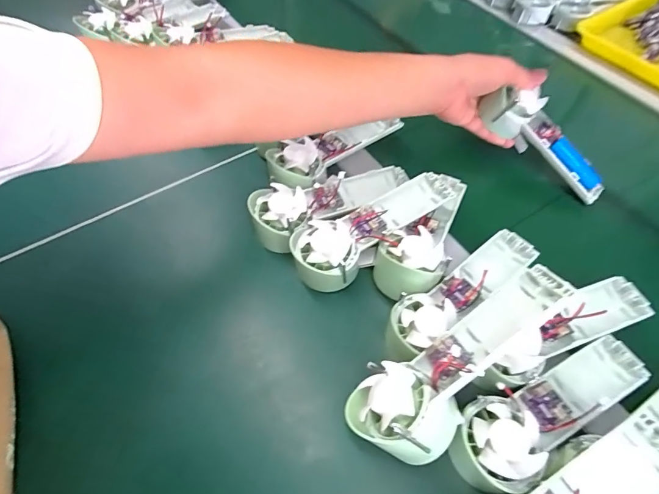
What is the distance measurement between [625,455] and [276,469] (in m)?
0.585

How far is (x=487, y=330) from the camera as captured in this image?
0.910 ft

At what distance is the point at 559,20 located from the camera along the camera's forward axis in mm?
636

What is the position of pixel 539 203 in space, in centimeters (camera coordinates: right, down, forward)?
(25.2, -5.2, 45.8)

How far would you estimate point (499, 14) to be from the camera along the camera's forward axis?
681mm

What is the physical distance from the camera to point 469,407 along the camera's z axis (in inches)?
11.48

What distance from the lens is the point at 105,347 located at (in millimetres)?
698

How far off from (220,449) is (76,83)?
25.23 inches

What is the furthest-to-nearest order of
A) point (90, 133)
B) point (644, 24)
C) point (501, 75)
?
1. point (644, 24)
2. point (501, 75)
3. point (90, 133)

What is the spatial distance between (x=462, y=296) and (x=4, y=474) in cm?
38.3

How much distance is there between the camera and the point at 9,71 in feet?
0.684

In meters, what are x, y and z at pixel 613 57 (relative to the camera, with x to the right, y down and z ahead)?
(0.416, -0.277, 0.560)

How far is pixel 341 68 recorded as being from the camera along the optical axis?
1.102ft

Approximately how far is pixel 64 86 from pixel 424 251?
28.7 cm

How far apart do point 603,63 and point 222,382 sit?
830 millimetres

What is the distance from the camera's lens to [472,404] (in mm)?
292

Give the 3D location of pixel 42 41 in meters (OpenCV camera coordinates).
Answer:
(-0.166, -0.119, 0.222)

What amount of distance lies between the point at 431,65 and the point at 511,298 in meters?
0.235

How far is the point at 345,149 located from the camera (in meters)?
0.435

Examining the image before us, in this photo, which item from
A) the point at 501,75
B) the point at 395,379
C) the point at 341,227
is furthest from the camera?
the point at 501,75

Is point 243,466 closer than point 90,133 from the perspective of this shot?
No

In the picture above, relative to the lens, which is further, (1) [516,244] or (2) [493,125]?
(2) [493,125]

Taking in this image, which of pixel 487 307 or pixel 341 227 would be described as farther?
pixel 341 227
